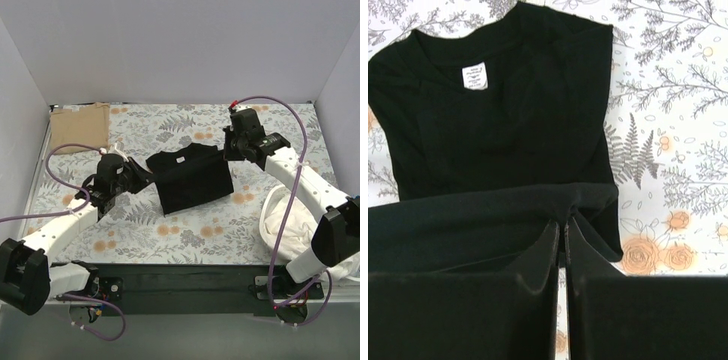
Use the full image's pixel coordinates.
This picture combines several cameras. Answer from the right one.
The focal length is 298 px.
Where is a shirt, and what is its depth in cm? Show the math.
Pixel: (497, 129)
Opposite edges: (371, 108), (609, 90)
Span in the image = √((609 − 371)² + (108 − 90)²) = 239 px
Real span ≈ 26.5 cm
Depth = focal length × real span ÷ span in the image = 298 × 26.5 ÷ 239 = 33.0 cm
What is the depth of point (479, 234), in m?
0.166
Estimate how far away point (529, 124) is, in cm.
31.2
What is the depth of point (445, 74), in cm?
32.7
